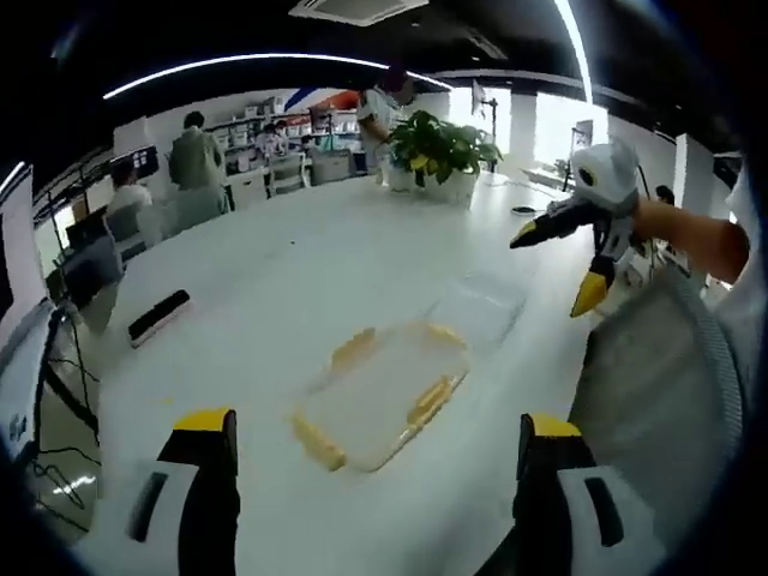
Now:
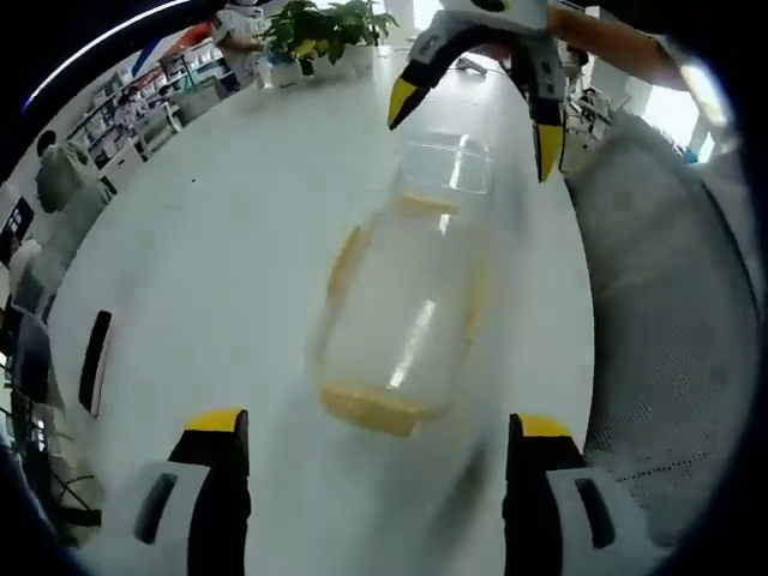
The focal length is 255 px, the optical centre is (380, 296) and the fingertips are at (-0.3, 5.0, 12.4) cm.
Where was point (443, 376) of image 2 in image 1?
[379, 445]
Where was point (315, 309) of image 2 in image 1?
[321, 367]
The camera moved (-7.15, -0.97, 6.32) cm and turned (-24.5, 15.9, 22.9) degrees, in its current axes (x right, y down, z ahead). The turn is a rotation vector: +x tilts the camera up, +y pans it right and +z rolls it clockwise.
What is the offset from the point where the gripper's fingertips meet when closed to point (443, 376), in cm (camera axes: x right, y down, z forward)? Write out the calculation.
Match in image 1: (379, 445)
Lens distortion: significant, but it mostly cancels in the depth
With the camera's turn undone = (379, 445) rotated by (24.5, -15.9, -22.9) degrees = (344, 328)
Parallax in x = 344 - 443 = -99 px
Pixels from centre = 344 - 380 = -36 px
Depth = (focal length * move right - pixels from centre * move ahead) / parallax = (255 * (-7.15) - (-36) * 6.32) / (-99) = (-1823.25 - (-227.52)) / (-99) = -1595.73 / (-99) = 16.1 cm
Right of the camera: about 4.2 cm
Down from the camera: about 5.3 cm
From the fingertips = (right, down, depth) - fingertips = (4.2, 5.3, 16.1) - (-0.3, 5.0, 12.4) = (4.5, 0.3, 3.7) cm
Between the fingers? no
